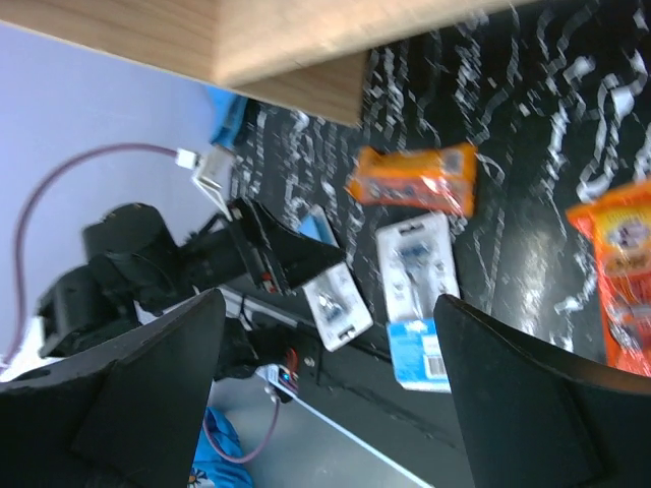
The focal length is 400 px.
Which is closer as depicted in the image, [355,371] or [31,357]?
[31,357]

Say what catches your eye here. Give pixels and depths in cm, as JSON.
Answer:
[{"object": "card", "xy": [417, 276], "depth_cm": 46.9}, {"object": "pouch", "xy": [416, 178], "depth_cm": 44.5}]

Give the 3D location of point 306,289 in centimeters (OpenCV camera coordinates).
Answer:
(-3.6, 6.5, 63.3)

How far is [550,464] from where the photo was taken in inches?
2.74

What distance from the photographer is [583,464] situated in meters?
0.06

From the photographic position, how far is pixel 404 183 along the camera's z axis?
460mm

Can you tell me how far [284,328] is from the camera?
66.2 cm

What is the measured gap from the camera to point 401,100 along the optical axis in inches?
19.61

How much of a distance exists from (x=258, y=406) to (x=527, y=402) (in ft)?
2.41

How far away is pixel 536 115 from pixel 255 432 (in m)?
0.69

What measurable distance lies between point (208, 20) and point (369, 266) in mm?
339

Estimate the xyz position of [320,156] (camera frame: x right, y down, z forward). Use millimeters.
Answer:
(-13, -142, 615)

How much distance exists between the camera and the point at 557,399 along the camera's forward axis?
66 mm

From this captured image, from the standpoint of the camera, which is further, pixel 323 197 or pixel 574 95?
pixel 323 197

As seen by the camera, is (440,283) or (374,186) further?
(374,186)

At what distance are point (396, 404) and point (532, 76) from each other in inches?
15.54

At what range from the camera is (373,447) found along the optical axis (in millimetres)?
523

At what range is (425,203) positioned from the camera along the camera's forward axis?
453 millimetres
